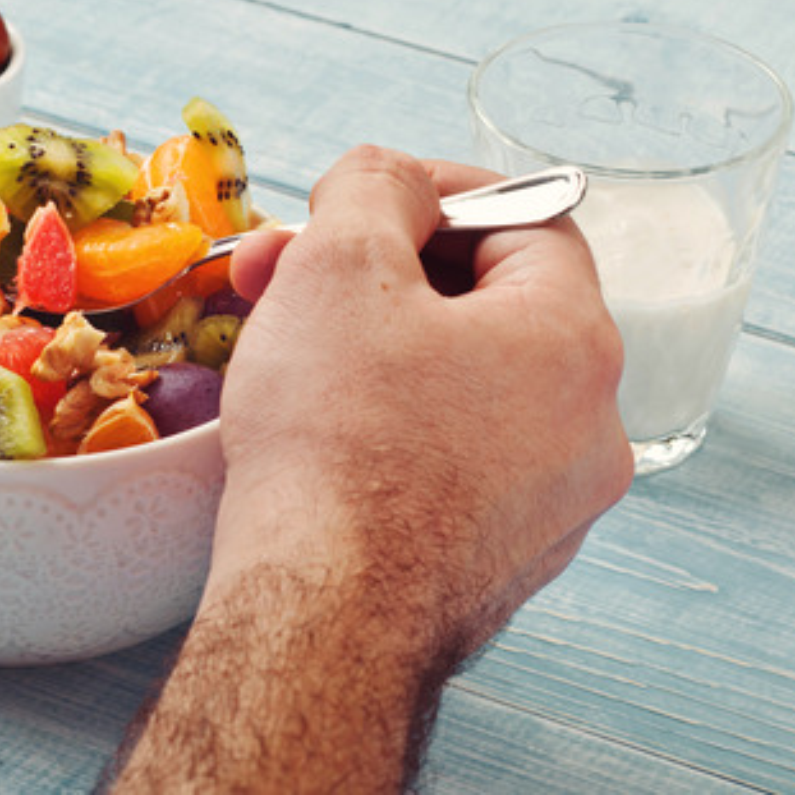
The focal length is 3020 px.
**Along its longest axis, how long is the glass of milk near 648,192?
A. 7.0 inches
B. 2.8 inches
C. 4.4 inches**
C

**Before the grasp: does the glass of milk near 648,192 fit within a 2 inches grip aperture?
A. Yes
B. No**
B

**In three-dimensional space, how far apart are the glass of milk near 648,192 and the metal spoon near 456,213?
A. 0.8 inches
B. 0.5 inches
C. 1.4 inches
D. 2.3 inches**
D

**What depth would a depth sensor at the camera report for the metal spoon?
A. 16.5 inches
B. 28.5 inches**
B

